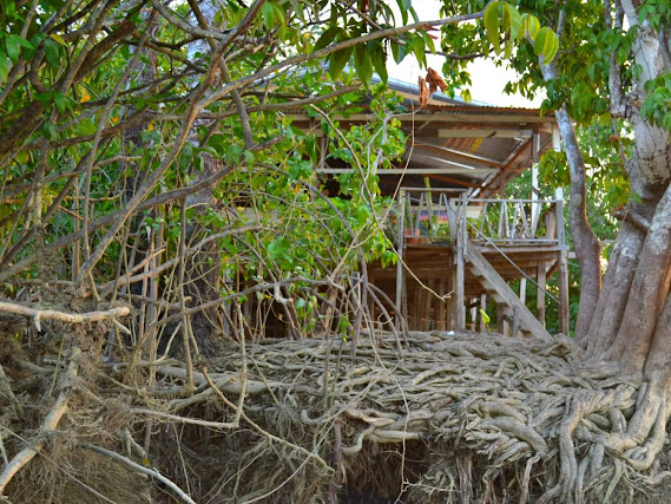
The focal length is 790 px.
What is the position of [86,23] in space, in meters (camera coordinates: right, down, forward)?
(-1.04, -0.96, 3.32)

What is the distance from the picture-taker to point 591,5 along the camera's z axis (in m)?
6.39

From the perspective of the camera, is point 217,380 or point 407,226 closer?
point 217,380

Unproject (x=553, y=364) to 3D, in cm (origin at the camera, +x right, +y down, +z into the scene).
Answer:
(167, 86, 609)

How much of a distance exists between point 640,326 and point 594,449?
1381 millimetres

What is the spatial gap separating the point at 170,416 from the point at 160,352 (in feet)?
9.08

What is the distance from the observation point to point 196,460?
5.44 m

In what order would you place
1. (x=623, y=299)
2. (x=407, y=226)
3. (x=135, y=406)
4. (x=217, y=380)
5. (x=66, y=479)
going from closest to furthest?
1. (x=66, y=479)
2. (x=135, y=406)
3. (x=217, y=380)
4. (x=623, y=299)
5. (x=407, y=226)

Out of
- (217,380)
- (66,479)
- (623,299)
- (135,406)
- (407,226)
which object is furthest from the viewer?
(407,226)

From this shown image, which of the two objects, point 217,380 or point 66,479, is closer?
point 66,479

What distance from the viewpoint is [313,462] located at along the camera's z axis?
4.69 metres

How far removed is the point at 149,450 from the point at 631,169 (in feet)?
13.9

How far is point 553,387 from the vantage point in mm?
5487

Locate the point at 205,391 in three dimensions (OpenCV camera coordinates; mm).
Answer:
(-753, 808, 4616)

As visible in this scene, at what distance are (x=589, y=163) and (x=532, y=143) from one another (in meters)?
4.67

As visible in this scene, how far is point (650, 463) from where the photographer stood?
16.2 feet

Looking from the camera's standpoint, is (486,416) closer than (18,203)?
No

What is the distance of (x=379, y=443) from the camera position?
17.5ft

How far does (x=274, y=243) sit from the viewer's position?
17.5 ft

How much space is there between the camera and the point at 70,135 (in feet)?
13.7

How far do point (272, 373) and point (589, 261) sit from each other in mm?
2987

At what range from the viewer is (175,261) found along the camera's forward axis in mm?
4324

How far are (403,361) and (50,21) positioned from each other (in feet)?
11.7
